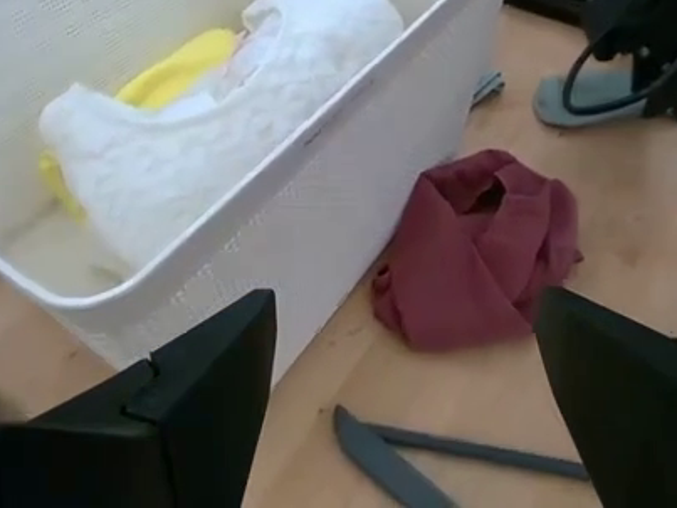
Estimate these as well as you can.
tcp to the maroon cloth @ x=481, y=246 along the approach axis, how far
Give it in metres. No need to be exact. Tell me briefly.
About 0.27 m along the axis.
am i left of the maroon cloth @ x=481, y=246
yes
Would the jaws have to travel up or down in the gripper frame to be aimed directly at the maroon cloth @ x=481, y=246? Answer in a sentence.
Shift down.
